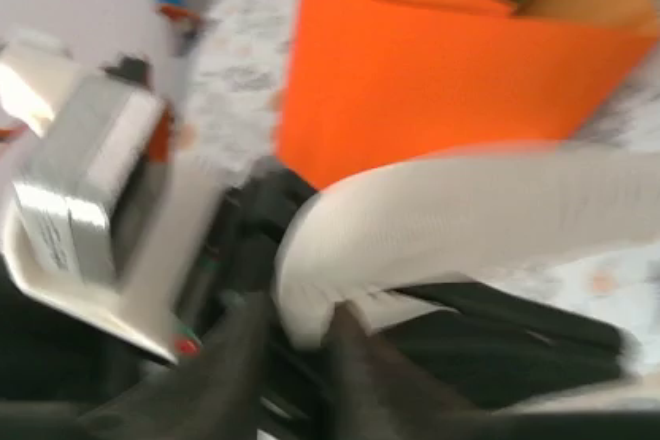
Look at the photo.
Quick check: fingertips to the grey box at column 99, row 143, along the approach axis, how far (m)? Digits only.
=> 0.027
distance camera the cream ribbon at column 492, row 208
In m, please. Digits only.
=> 0.170
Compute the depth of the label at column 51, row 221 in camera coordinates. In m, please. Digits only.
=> 0.153
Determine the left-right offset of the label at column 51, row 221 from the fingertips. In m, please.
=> left by 0.061
